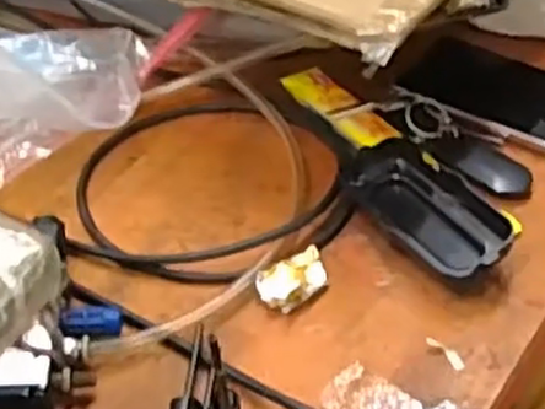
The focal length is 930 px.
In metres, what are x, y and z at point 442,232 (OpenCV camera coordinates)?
(0.098, 0.016, 0.532)

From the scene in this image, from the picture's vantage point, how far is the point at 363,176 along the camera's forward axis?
556 millimetres

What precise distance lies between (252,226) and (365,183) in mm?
72

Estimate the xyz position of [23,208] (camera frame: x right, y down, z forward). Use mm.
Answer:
(-144, 2, 546)

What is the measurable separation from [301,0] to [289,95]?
0.451 ft

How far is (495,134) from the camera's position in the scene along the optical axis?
0.591m

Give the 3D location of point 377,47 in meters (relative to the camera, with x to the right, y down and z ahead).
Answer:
(0.055, -0.082, 0.479)

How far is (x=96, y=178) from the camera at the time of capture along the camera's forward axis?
0.594 meters

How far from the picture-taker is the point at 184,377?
0.472 metres

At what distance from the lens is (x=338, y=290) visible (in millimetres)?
509

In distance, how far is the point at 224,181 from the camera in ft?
1.919

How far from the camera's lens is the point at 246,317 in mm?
497

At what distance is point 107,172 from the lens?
59.9 centimetres

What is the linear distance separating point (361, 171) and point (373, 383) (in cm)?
14.1

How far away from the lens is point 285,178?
1.898 feet
